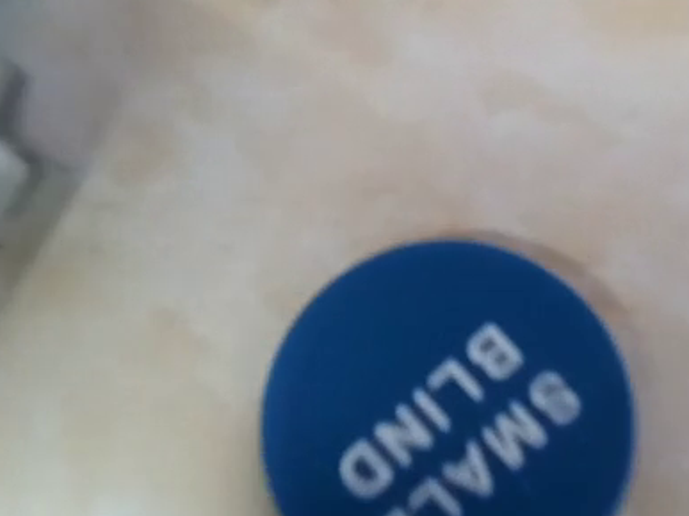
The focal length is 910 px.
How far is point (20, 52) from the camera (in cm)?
11.7
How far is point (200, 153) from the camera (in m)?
0.118
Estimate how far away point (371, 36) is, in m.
0.122
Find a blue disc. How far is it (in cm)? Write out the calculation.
Pixel: (449, 404)
Edge pixels: (264, 425), (632, 425)
Apparent size = 632 - 264 = 368 px
True size ≈ 4.8 cm
Distance = focal length × true size / apparent size = 910 × 4.8 / 368 = 11.9 cm
